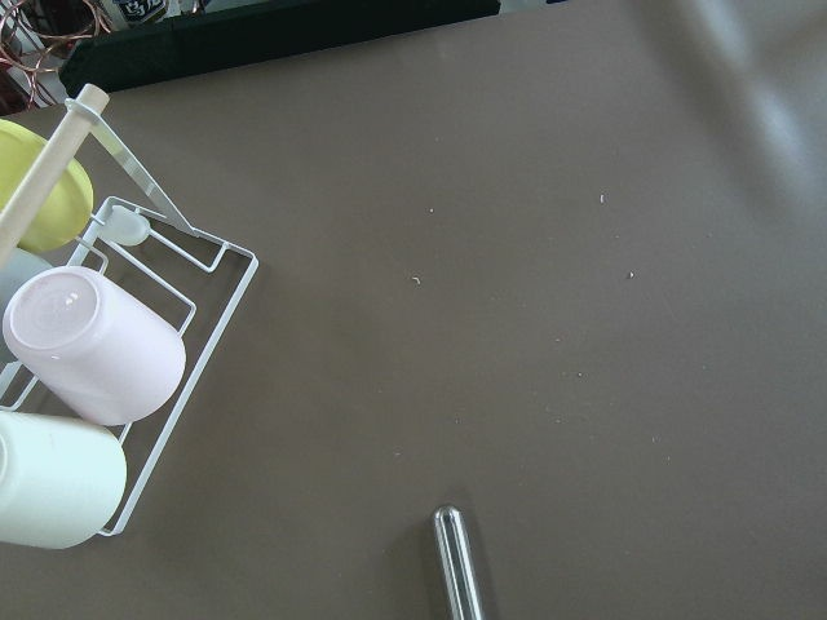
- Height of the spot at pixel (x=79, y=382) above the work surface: 0.139 m.
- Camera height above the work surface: 0.466 m.
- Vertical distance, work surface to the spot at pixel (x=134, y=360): 0.131 m.
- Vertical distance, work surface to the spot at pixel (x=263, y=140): 0.000 m.
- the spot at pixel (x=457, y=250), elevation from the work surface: 0.000 m.
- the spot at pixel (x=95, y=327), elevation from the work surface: 0.162 m.
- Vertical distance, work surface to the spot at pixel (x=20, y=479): 0.162 m.
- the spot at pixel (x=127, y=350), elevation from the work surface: 0.139 m.
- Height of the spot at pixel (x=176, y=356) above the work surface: 0.095 m.
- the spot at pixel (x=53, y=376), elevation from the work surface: 0.146 m.
